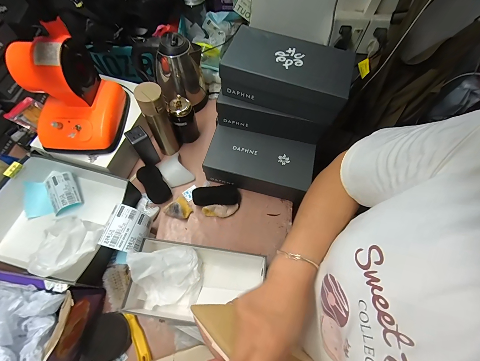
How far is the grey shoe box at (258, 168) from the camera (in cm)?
67.5
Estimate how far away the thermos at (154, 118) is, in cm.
62.9
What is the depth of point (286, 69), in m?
0.514
